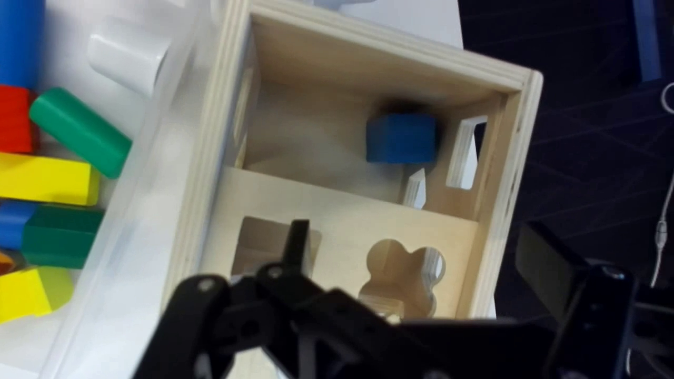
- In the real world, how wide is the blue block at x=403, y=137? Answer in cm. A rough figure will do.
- 3 cm
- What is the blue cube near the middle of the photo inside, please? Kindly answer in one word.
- Box
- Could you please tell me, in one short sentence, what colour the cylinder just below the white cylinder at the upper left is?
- The cylinder is green.
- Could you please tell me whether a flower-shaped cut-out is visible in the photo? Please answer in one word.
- Yes
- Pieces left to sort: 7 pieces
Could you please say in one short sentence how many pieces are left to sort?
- There are 7 pieces left to sort.
